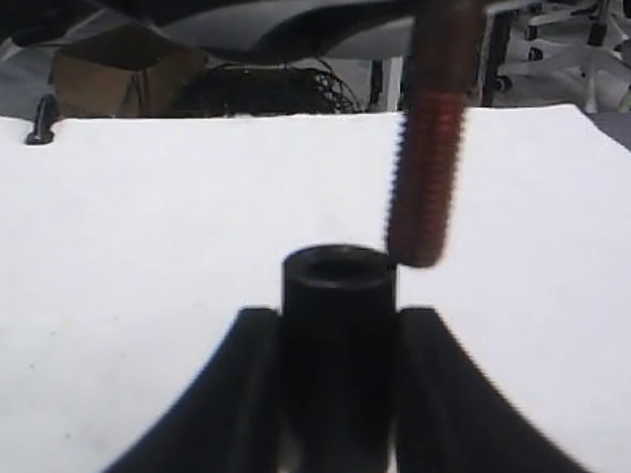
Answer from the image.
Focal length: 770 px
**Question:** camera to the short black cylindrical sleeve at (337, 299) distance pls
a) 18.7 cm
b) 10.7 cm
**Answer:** b) 10.7 cm

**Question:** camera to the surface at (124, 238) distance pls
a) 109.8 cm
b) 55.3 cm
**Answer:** b) 55.3 cm

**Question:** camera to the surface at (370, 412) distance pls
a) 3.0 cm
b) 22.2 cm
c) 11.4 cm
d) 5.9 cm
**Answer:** c) 11.4 cm

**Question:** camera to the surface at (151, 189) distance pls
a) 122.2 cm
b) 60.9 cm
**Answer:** b) 60.9 cm

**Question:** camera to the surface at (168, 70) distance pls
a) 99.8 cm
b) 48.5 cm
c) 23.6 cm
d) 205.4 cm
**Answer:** d) 205.4 cm

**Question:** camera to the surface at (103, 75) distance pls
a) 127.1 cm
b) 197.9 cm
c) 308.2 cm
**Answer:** b) 197.9 cm

